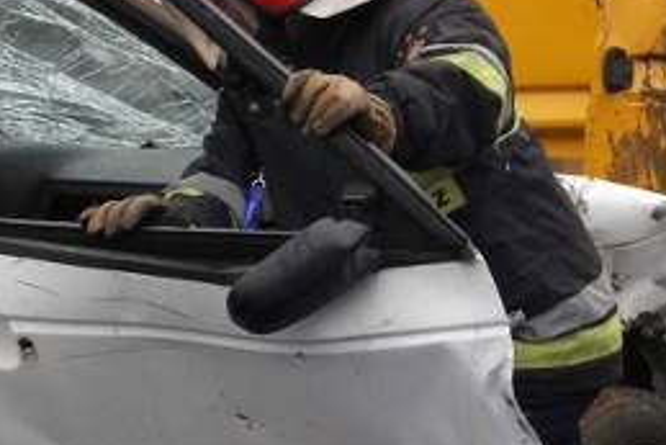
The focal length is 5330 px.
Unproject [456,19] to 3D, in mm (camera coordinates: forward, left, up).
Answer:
(8579, -199, 327)

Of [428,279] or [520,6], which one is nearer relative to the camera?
[428,279]

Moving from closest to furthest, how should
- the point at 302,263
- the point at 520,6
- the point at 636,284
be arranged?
1. the point at 302,263
2. the point at 636,284
3. the point at 520,6

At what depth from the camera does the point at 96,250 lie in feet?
25.9

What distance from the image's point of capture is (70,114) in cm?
905

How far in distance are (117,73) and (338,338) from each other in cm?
137

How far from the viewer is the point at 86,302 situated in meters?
7.86

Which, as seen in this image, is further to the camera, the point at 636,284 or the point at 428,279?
the point at 636,284

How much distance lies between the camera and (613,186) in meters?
10.2

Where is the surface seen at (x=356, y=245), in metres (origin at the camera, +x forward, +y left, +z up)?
(7.60, -0.03, -0.03)

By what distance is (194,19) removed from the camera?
789 cm

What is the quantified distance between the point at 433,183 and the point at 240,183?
34cm

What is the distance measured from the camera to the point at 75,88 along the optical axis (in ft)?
29.8

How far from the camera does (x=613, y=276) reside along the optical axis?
1009 cm

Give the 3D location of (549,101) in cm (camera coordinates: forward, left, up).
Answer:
(1193, -48, 27)

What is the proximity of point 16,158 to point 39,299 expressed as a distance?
3.22 ft

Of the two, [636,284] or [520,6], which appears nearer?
[636,284]

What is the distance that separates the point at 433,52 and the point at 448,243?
1.50 feet

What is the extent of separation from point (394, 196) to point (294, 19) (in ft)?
2.45

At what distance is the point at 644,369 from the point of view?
34.3ft

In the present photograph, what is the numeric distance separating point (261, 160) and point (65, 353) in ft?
2.29

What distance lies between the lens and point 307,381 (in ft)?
26.0

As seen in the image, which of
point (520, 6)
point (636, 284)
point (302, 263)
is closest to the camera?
point (302, 263)
